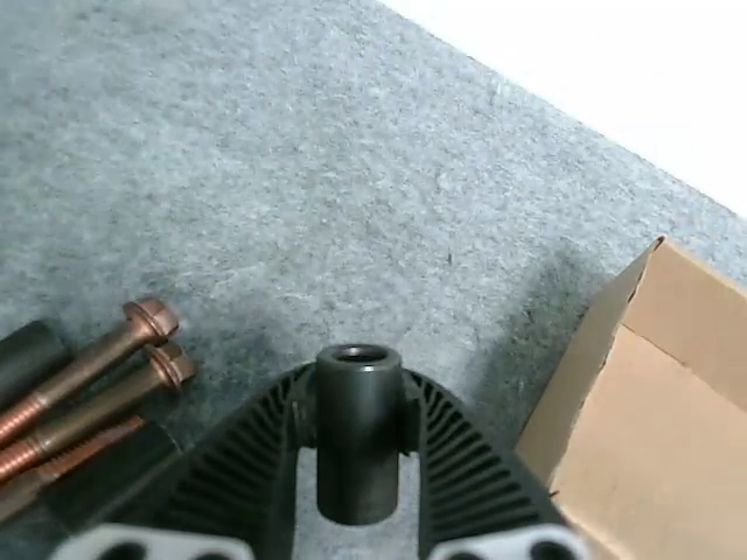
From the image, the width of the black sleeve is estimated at 1.9 cm.
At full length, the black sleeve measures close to 3.8 cm.
